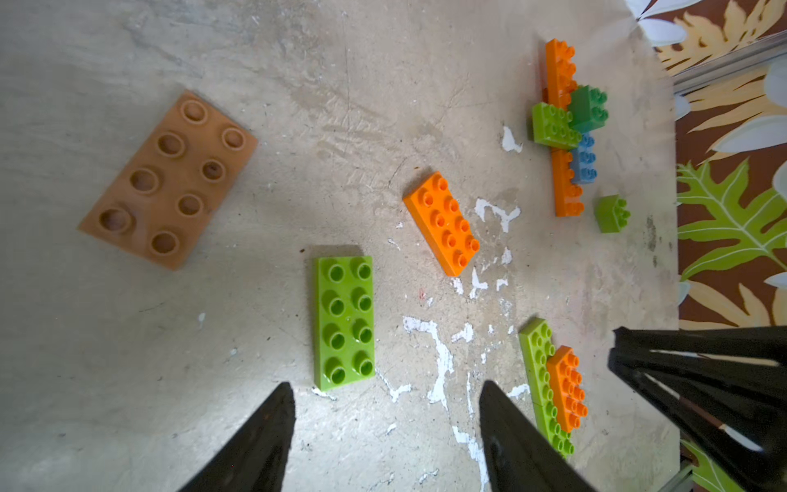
**If the arm on the image's right takes whichever of the two is further right, which does it take, the brown brick at (169, 179) or the spare orange brick at (443, 224)?
[a] the spare orange brick [b] the brown brick**
a

**In a top-to-bottom list of what's in the photo, would the loose lime brick at (345, 320) be placed ahead of the spare orange brick at (443, 224)?
[a] no [b] yes**
a

**Suppose someone rolled the spare orange brick at (443, 224) directly at the brown brick at (169, 179). Would it head toward the left or right of the photo?
[a] left [b] right**
a

